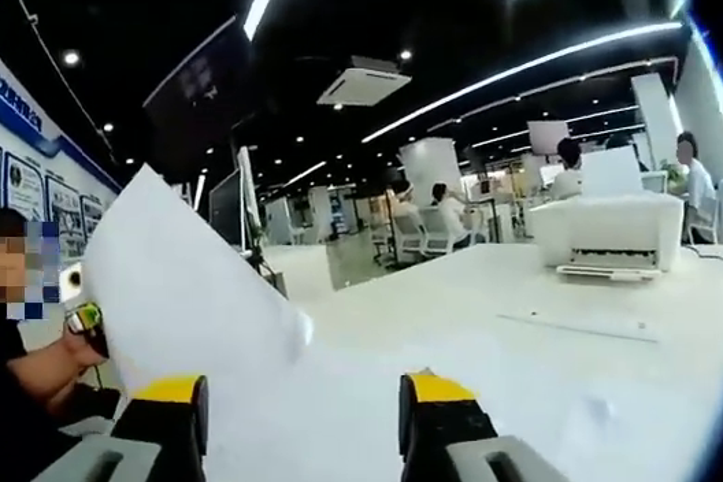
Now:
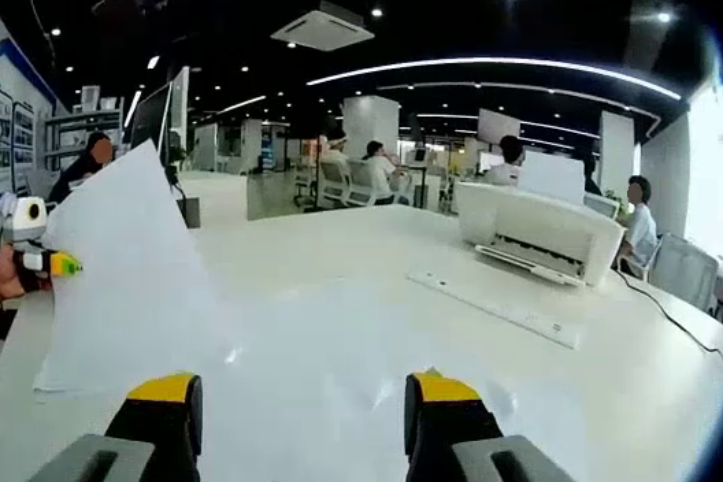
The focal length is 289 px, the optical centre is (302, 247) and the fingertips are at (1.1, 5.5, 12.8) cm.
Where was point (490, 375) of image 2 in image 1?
[588, 391]
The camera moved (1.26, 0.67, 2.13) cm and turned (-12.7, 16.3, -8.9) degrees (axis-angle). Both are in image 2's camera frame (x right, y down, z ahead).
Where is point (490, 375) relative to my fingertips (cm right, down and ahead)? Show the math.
Match in image 1: (588, 391)
Lens distortion: too large to triangulate
Depth ≈ 20.8 cm
Right of the camera ≈ 17.6 cm
Down from the camera ≈ 12.0 cm
From the fingertips = (right, down, depth) - fingertips = (17.6, 12.0, 20.8) - (1.1, 5.5, 12.8) = (16.5, 6.5, 8.0) cm
If I closed now, would that point be between the fingertips? no
